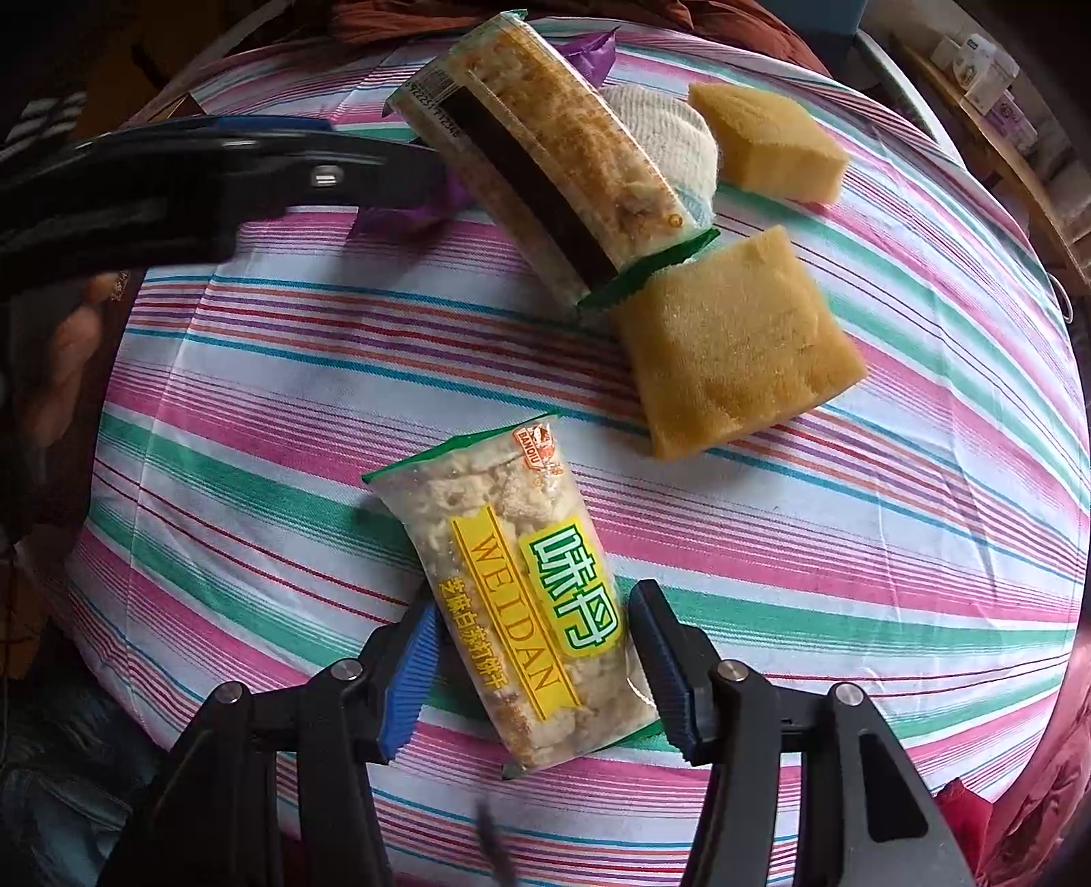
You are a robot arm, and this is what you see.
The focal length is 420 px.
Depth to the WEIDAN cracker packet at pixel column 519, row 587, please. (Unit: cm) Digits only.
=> 10.6
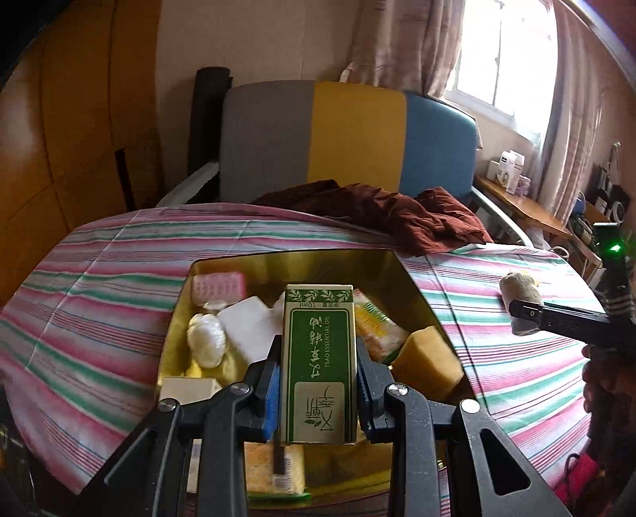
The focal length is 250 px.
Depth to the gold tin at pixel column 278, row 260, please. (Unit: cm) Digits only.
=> 32.2
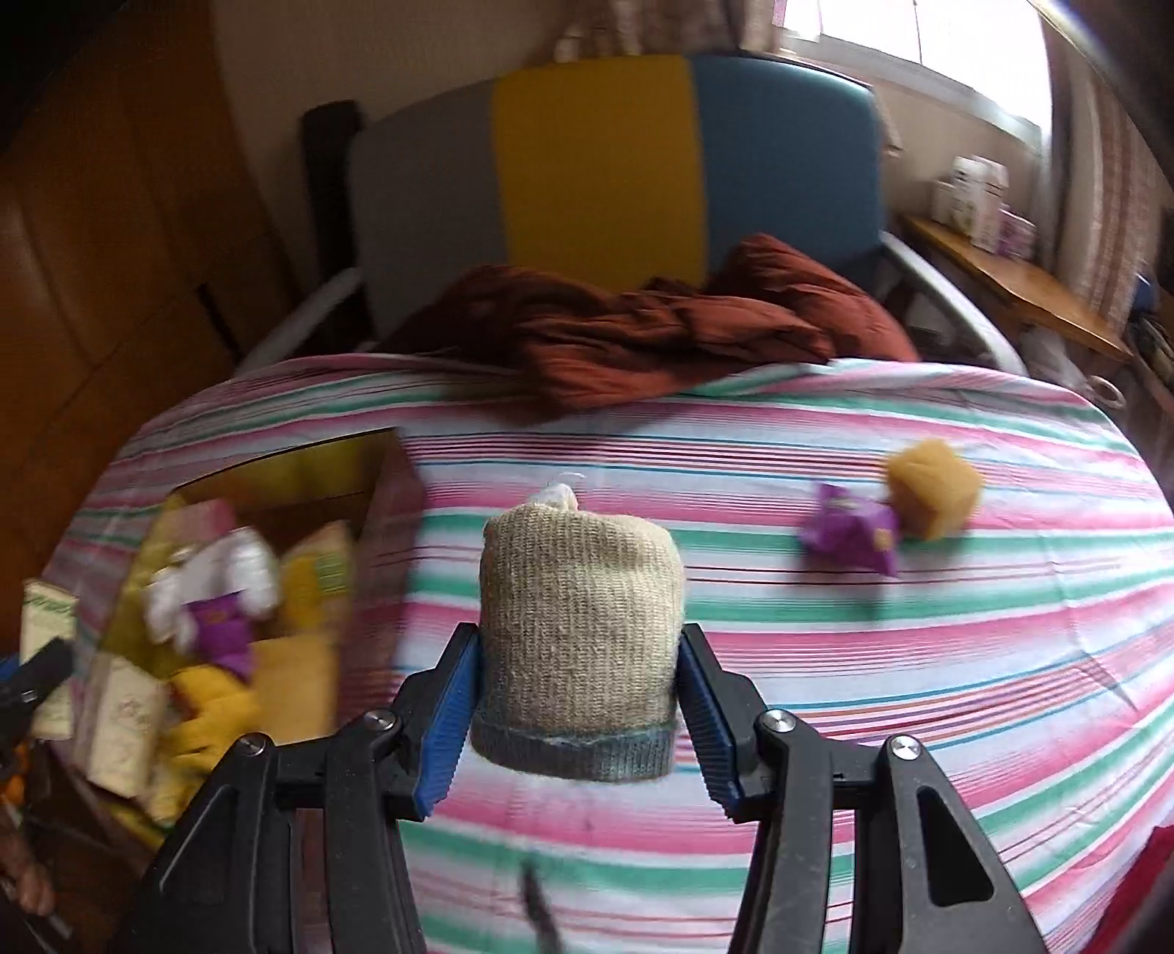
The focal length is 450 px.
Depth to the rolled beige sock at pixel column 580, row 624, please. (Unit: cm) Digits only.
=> 10.3
